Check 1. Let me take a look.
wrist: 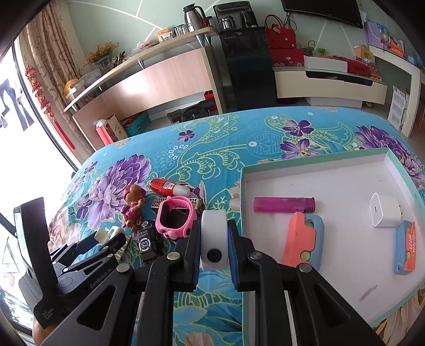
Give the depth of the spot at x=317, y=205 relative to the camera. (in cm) 17.8 centimetres.
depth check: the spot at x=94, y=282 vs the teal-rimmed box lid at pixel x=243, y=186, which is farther The teal-rimmed box lid at pixel x=243, y=186.
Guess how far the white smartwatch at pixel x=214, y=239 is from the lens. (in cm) 10.5 centimetres.
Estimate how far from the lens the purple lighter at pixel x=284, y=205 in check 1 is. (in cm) 18.5 centimetres.
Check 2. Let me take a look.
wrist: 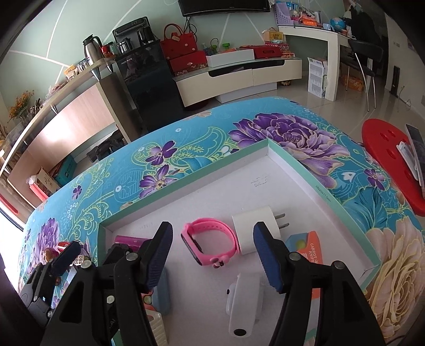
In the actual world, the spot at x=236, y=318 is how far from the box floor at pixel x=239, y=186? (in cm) 16.4 centimetres.
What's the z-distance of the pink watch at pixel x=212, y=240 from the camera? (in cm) 18.1 centimetres.
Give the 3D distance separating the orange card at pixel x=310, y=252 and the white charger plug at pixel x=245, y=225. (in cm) 7.3 centimetres.
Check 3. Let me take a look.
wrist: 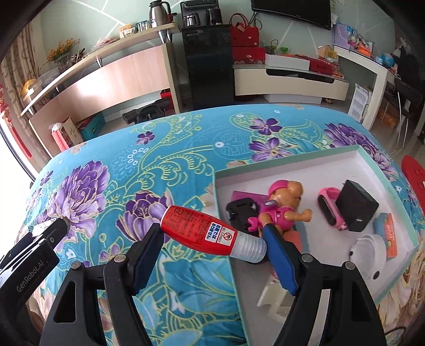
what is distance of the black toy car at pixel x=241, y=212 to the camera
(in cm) 16.7 centimetres.
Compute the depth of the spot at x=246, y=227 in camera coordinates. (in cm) 15.6 centimetres.
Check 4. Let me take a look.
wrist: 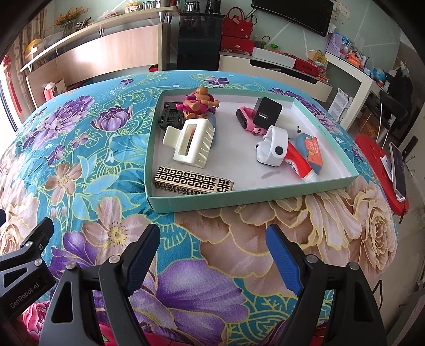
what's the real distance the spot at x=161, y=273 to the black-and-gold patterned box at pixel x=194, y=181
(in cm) 9.3 centimetres.
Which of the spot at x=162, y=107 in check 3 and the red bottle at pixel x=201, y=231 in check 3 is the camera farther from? The spot at x=162, y=107 in check 3.
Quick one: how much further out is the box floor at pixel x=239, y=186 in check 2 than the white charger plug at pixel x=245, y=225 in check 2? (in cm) 6.5 centimetres.
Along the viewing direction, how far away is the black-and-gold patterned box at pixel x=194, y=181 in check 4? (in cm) 16.1 centimetres.
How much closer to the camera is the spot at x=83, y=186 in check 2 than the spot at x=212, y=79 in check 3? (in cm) 70.9 centimetres.
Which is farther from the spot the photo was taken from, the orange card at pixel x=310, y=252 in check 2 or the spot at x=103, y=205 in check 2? The spot at x=103, y=205 in check 2.
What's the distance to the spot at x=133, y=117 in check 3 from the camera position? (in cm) 107.5 centimetres.
